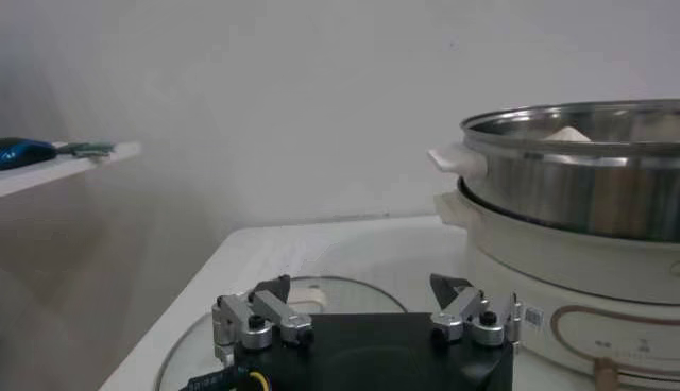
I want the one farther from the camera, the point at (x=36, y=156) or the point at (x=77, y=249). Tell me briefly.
That's the point at (x=77, y=249).
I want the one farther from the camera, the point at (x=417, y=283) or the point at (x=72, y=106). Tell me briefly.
That's the point at (x=72, y=106).
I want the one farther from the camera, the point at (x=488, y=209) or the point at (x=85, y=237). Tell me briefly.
That's the point at (x=85, y=237).
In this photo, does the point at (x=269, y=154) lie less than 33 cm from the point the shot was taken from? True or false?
false
